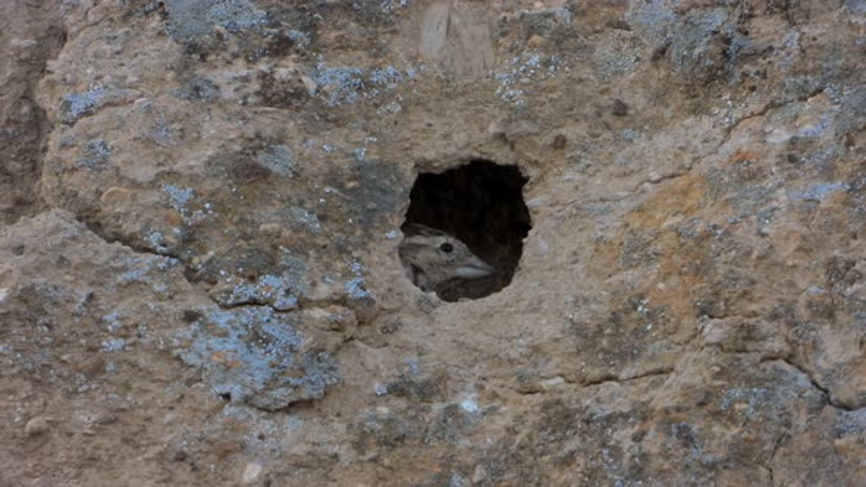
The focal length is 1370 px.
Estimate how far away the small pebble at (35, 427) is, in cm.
331.6
